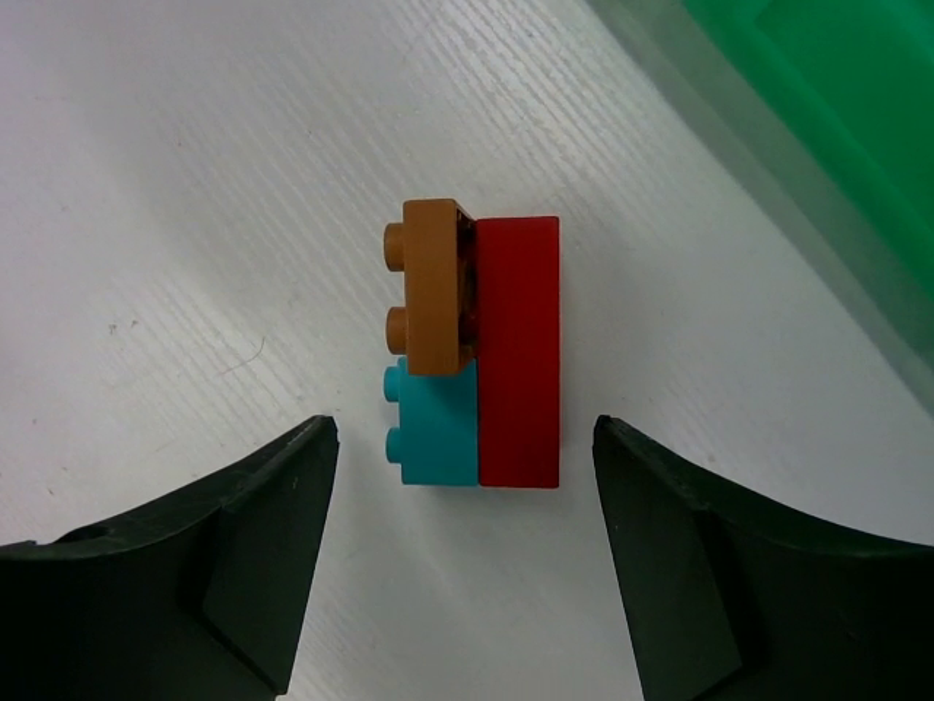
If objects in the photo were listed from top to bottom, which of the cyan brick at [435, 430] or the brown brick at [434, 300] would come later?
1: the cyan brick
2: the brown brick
1: the cyan brick
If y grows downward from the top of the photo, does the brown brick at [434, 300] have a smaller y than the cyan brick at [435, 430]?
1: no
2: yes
2: yes
